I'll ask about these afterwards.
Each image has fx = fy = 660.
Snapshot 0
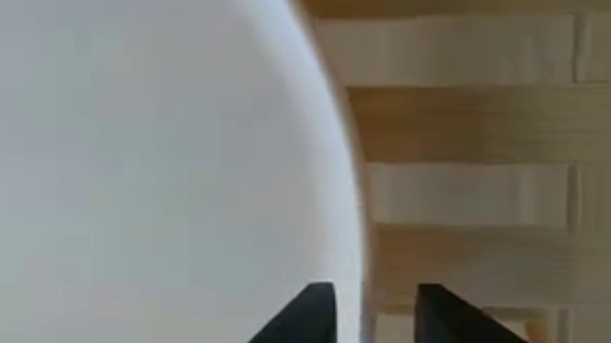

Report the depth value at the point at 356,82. The camera sees the point at 356,82 at a depth of 12.5 centimeters.
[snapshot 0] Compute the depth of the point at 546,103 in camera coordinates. Seen from the camera, the point at 546,103 lies at a depth of 11.7 centimeters.
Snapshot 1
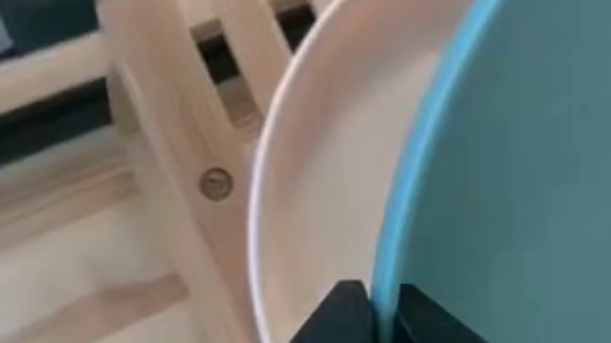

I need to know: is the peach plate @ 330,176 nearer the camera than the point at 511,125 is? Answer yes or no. no
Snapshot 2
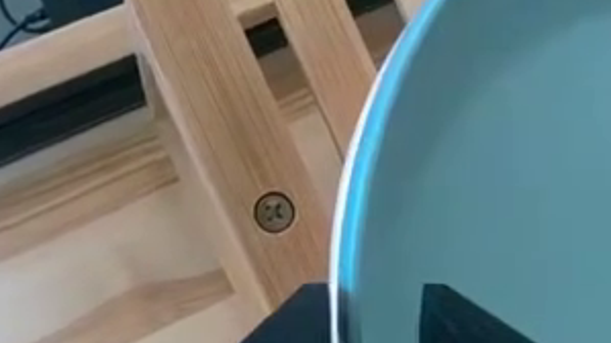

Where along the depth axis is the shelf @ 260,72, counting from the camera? The shelf @ 260,72 sits 14.2 centimeters from the camera.
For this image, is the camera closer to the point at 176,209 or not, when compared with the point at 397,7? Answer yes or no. no
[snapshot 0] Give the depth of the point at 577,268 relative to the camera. The image puts the point at 577,268 at a depth of 11.9 centimeters.
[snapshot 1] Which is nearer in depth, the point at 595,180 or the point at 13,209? From the camera's viewpoint, the closer of the point at 595,180 and the point at 13,209 is the point at 595,180.
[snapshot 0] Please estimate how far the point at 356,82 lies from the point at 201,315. The actual distance between the point at 356,82 and the point at 201,315 is close to 5.7 centimeters.
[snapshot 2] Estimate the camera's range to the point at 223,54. The point at 223,54 has a depth from the camera of 14.0 centimeters.
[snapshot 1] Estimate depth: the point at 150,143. The depth of the point at 150,143 is 17.5 centimeters.
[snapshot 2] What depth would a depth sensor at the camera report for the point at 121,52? The z-distance from the camera to the point at 121,52 is 28.5 centimeters.
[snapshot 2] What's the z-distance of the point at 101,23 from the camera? The distance from the camera to the point at 101,23 is 28.8 centimeters.
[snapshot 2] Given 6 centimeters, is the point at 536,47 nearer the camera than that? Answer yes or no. no
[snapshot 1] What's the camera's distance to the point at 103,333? From where the picture was taken, the point at 103,333 is about 32.0 centimeters away.
